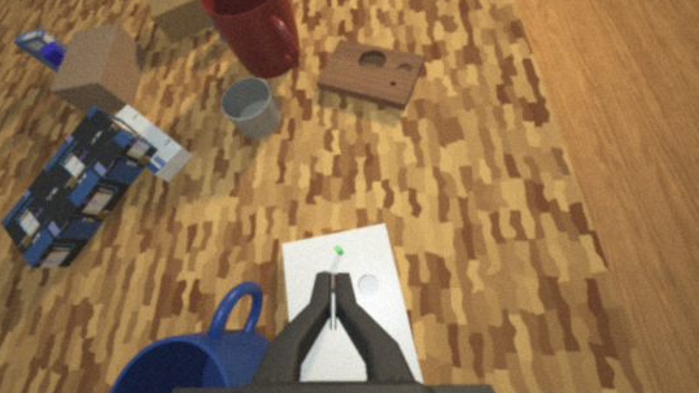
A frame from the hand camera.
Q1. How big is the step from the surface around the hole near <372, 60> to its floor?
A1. 0.8cm

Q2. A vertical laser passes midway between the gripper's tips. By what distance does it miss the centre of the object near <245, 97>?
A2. 23.3cm

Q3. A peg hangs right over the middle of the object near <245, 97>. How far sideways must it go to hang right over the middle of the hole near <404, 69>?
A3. 18.7cm

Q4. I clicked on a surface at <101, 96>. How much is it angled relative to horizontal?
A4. 90°

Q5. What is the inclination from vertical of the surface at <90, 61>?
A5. 90°

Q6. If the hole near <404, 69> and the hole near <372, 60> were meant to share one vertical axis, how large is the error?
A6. 4.2cm

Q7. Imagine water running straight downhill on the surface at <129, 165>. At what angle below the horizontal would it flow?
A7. 90°

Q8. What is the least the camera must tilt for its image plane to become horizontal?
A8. 20°

